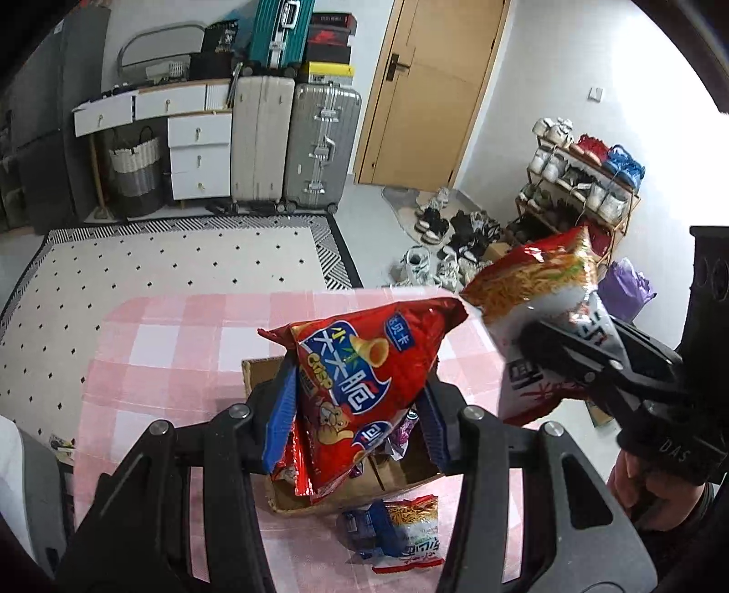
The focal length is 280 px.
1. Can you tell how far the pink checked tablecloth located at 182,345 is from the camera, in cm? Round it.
36 centimetres
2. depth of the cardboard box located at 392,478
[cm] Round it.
27 centimetres
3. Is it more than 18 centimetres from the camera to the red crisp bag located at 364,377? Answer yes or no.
no
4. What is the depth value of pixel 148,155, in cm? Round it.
110 centimetres
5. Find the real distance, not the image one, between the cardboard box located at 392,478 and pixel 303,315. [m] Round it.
0.29 metres
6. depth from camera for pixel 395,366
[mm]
99 millimetres
